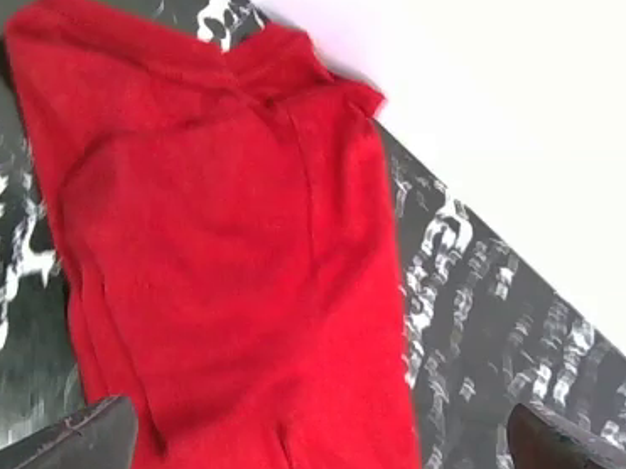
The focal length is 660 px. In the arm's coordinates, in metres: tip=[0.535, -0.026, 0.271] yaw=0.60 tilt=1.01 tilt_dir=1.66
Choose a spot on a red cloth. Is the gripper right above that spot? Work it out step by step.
Red cloth: at (216, 194)
Where the gripper would land: (31, 347)
Gap right in the image ≈ 0.098 m
Gap up in the image ≈ 0.090 m
Image right, in the arm's axes = (cos(yaw), sin(yaw)) = (cos(0.60), sin(0.60)) = (0.825, 0.565)
Image up, in the arm's axes = (-sin(yaw), cos(yaw)) = (-0.565, 0.825)
Move = gap right * image right + gap up * image up = 0.098 * (0.825, 0.565) + 0.090 * (-0.565, 0.825) = (0.030, 0.130) m
New position = tip + move = (0.535, -0.026) + (0.030, 0.130) = (0.565, 0.104) m
Distance to move = sqrt(0.030^2 + 0.130^2) = 0.133 m
Lined up (within 0.02 m)? 0.133 >= 0.02, so no
